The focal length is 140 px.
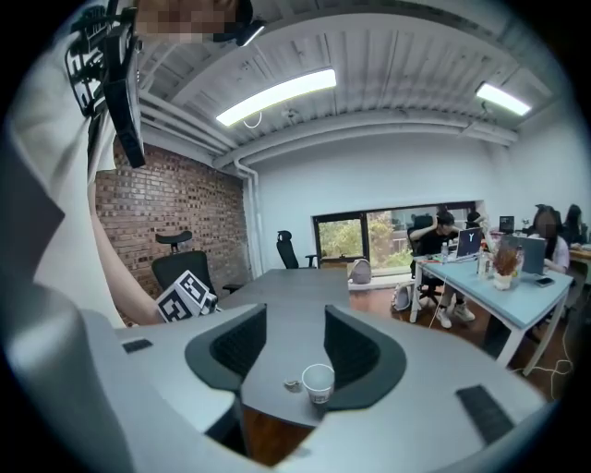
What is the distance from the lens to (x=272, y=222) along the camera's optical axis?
2531 mm

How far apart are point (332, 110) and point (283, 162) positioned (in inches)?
47.22

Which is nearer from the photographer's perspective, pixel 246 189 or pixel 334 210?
pixel 334 210

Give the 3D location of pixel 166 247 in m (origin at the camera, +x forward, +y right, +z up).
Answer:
(1.218, -1.449, -0.119)

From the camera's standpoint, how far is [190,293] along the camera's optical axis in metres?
0.187

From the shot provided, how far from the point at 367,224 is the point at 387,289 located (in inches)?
43.51

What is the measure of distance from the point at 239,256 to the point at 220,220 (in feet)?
2.450

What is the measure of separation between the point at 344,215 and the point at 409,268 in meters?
1.517

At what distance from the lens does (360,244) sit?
230.2 centimetres

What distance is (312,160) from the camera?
7.200ft

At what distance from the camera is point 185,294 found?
6.92 inches

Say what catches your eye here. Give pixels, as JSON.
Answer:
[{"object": "cup", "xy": [318, 382]}]

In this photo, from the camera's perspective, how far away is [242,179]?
2.670 metres

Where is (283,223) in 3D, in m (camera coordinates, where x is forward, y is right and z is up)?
(2.474, -0.235, 0.238)

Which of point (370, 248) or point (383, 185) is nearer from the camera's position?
point (383, 185)

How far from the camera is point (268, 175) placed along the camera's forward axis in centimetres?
245.7

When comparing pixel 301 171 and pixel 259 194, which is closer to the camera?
pixel 301 171

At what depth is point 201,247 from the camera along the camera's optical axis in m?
1.697
